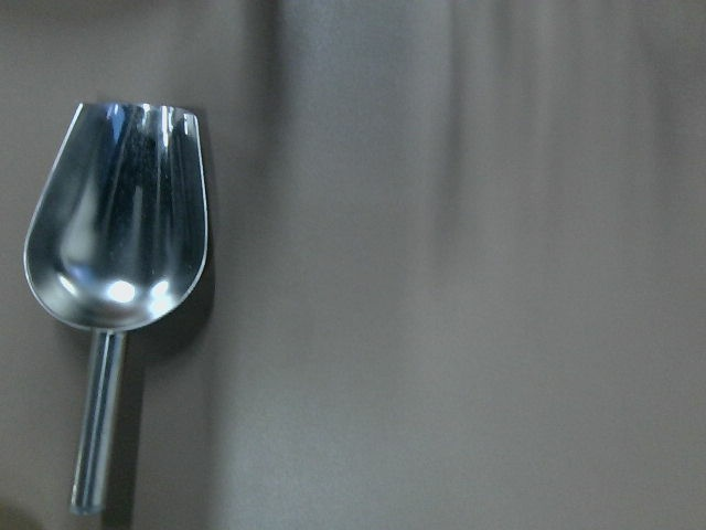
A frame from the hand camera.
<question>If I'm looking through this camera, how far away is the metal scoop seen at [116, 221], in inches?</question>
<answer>Close to 11.7 in.</answer>
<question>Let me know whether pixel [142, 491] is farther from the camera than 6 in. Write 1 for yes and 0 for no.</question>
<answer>1</answer>
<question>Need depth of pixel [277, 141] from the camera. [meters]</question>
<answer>Looks like 0.336 m.</answer>
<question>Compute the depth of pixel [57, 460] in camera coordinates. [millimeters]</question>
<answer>Roughly 314 mm from the viewpoint.</answer>
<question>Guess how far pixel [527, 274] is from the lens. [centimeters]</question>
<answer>Pixel [527, 274] sits about 35.2 cm away.</answer>
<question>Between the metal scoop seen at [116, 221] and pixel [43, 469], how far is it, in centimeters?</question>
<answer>The distance is about 16.2 cm.</answer>
